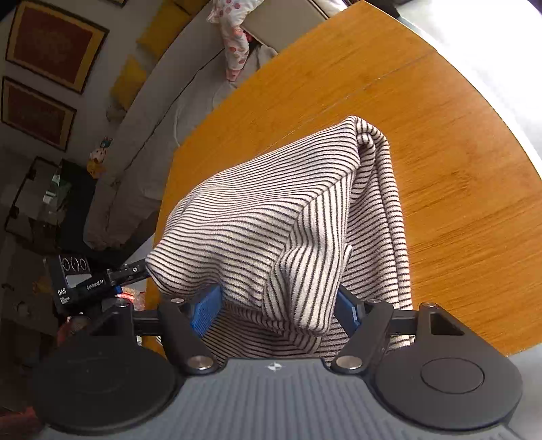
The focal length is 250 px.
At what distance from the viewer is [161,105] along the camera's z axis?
1553 mm

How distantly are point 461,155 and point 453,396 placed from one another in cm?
17.2

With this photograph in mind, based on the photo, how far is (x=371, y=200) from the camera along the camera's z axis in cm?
17.5

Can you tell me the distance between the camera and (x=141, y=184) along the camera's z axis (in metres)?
1.399

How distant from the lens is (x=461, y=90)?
0.494 feet

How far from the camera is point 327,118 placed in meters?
0.260

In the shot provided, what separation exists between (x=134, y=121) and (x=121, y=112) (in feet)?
0.655

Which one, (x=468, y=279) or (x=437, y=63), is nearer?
(x=468, y=279)

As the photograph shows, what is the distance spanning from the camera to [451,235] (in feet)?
0.453

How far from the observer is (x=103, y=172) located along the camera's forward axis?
2.087 metres

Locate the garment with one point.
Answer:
(271, 210)

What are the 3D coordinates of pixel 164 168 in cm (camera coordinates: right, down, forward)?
(-59.2, -32.7, 123.9)

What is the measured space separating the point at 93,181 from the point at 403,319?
3090 mm

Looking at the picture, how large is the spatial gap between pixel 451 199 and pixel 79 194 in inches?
119.84

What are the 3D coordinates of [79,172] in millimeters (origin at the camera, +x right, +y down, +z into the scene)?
(-2253, -658, 2224)

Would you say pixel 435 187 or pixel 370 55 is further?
pixel 370 55

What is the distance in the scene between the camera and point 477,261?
12.1cm

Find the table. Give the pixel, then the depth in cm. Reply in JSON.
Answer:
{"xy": [457, 169], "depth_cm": 14.5}

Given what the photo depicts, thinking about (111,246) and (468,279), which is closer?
(468,279)
